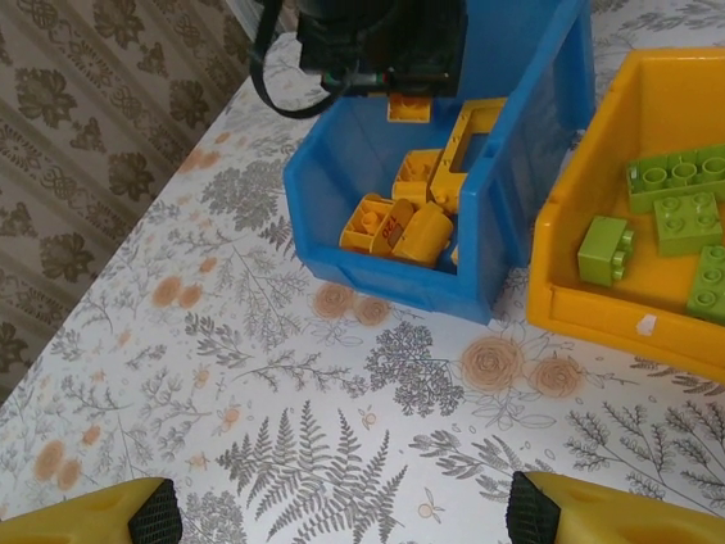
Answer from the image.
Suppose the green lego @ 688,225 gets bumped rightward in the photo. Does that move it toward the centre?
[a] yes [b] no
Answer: b
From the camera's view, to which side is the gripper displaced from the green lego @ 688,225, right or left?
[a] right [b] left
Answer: b
